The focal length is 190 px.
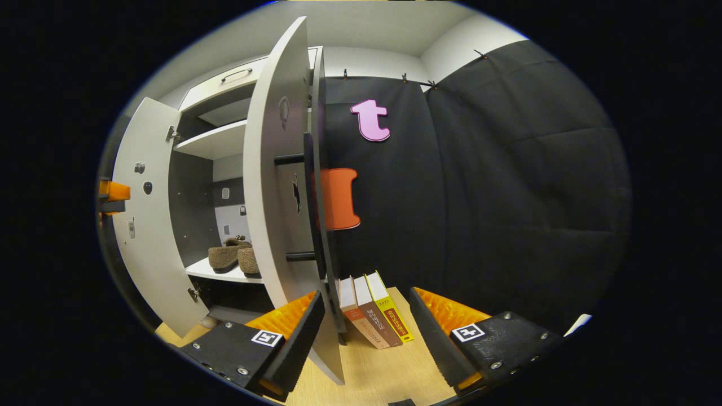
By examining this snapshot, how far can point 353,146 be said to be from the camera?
2.625ft

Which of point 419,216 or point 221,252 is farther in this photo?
point 419,216

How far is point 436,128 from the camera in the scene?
35.15 inches

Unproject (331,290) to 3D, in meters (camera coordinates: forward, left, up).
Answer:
(0.382, 0.071, -0.221)

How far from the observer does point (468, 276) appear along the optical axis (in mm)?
741

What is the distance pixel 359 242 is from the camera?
800 mm

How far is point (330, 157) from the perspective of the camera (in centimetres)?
78.2

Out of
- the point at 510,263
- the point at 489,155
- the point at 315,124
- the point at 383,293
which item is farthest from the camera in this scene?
the point at 489,155

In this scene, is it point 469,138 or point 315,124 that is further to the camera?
point 469,138

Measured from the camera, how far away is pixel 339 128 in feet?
2.589

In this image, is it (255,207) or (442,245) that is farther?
(442,245)

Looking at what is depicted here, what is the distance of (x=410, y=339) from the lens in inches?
16.24

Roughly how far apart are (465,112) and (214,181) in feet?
4.159

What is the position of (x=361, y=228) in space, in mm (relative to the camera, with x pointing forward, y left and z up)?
(802, 1, -104)

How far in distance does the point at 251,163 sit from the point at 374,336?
546 mm

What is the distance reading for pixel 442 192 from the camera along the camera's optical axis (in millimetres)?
864

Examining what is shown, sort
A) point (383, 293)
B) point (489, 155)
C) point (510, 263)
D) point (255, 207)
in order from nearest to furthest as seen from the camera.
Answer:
point (255, 207)
point (383, 293)
point (510, 263)
point (489, 155)

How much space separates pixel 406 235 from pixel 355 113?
73.7 cm

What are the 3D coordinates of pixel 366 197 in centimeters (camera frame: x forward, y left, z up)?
(80.8, -2.2, 5.1)

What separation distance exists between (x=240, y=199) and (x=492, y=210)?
107.7cm

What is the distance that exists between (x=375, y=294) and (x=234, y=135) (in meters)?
0.661

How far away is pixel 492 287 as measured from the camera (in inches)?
23.61

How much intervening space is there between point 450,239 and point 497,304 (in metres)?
0.486
